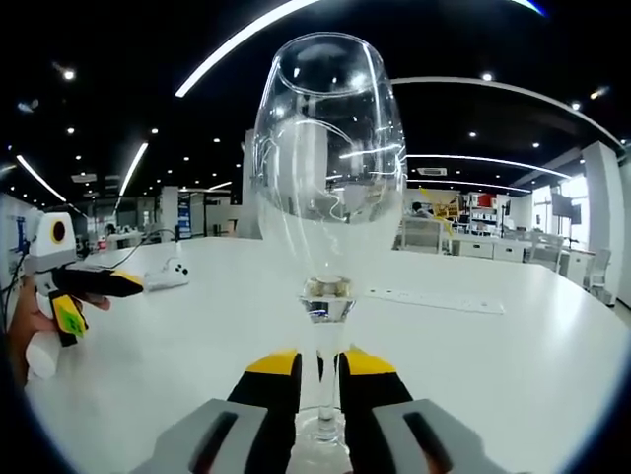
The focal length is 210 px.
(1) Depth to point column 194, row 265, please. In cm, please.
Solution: 58.3
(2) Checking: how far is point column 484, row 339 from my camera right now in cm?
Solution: 19.8
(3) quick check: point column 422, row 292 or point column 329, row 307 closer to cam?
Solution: point column 329, row 307
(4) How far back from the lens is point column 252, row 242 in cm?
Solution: 112.0
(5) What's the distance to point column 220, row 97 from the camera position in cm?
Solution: 222.1
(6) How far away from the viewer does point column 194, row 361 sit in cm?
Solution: 17.3
